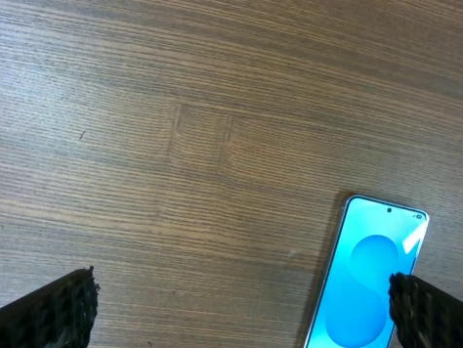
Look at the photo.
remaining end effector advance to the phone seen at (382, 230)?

In the gripper's forward direction, the gap from the tips to the phone seen at (382, 230) measures 5.2 in.

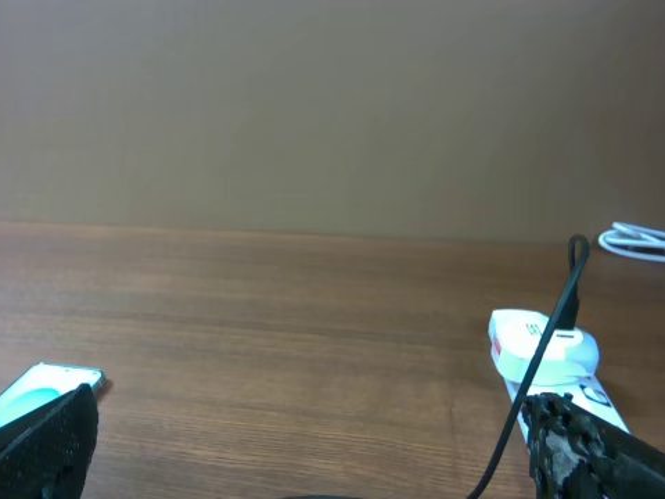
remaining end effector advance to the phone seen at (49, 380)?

In the gripper's forward direction, the gap from the tips to the phone seen at (49, 380) measures 8.2 in.

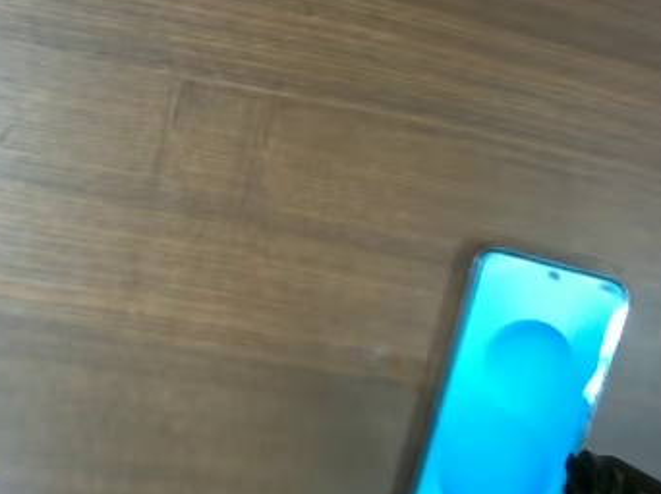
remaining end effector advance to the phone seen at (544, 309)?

In the gripper's forward direction, the gap from the tips to the phone seen at (544, 309) measures 6.2 in.

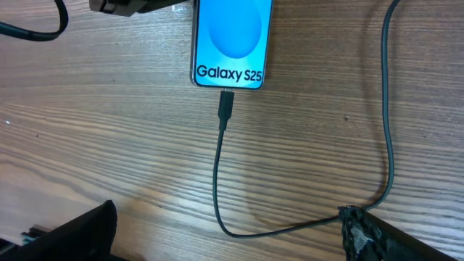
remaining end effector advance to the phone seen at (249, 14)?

In the gripper's forward direction, the gap from the tips to the phone seen at (249, 14) measures 5.9 in.

